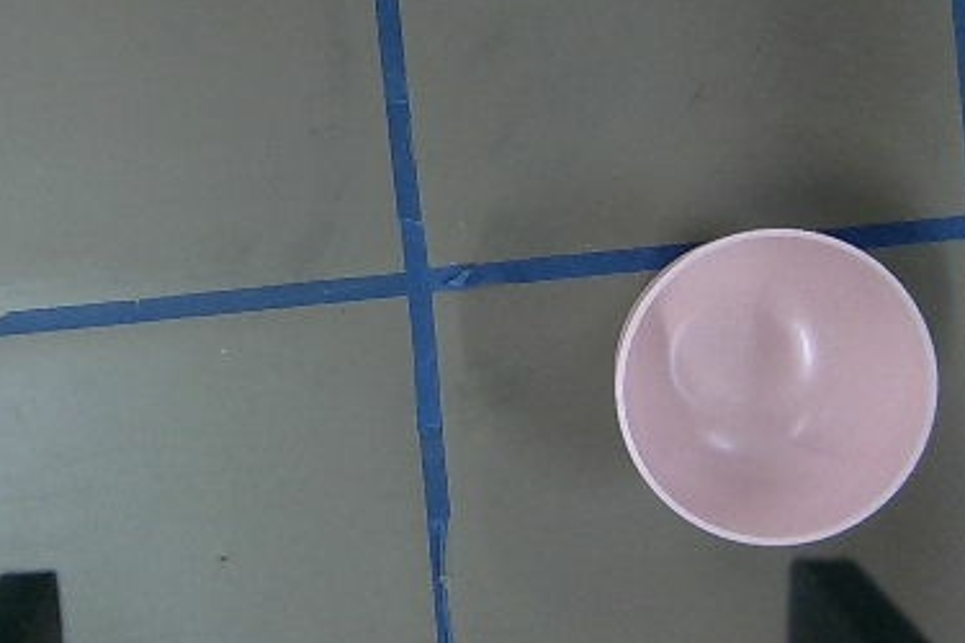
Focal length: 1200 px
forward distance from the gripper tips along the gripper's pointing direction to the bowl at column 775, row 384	13 in
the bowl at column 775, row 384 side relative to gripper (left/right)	Right
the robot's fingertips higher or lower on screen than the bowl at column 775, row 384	Lower
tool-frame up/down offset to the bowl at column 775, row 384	Down 3 in
